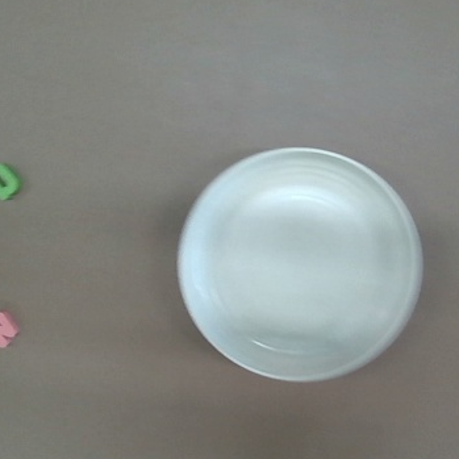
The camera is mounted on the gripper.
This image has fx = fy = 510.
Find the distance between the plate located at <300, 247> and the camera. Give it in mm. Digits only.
440
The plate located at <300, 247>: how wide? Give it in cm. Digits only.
20.2
